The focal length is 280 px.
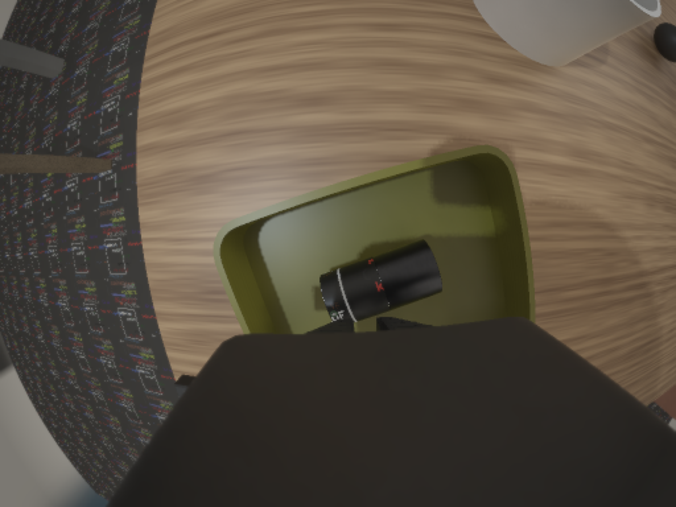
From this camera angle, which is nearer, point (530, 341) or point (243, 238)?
point (530, 341)

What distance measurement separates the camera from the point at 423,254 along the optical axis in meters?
0.111

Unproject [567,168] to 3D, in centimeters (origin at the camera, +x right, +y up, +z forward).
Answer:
(13.8, 5.1, 12.1)

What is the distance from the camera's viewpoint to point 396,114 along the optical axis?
0.124 m

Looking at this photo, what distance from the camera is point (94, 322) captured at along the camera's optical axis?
1177mm

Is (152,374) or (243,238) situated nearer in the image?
(243,238)

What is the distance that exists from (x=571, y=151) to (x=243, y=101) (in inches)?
7.62

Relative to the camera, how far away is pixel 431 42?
0.113 m

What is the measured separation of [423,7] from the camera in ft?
0.355

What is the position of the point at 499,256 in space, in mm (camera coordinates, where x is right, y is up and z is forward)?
(87, -2, 132)

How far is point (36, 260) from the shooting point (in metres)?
1.142

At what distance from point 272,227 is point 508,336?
0.379 ft

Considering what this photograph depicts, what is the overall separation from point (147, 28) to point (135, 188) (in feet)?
2.853

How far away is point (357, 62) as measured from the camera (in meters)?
0.119

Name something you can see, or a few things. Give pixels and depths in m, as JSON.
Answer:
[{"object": "tray", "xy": [380, 219], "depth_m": 0.132}, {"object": "battery", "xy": [382, 283], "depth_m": 0.112}]

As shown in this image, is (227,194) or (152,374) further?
(152,374)

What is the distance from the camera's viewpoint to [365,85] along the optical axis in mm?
121

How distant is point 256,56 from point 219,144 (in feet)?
0.177
